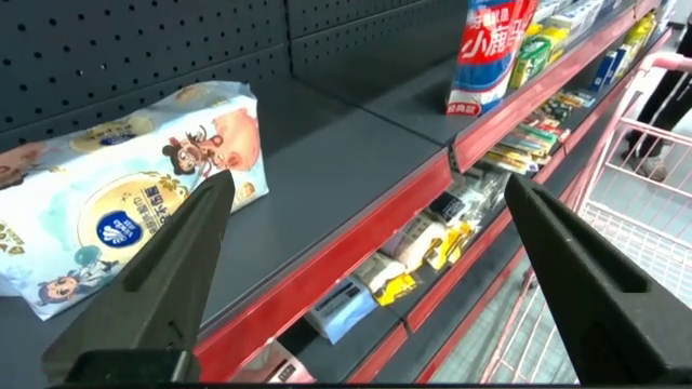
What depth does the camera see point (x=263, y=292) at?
That's 28.8 cm.

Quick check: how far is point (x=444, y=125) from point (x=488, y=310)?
About 100.1 cm, straight-line.

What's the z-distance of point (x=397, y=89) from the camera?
Around 55.5 cm.

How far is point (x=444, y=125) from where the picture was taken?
That's 46.6 cm.

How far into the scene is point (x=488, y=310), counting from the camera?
The camera is 125.0 cm from point (x=488, y=310).

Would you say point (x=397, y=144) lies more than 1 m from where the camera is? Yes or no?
No

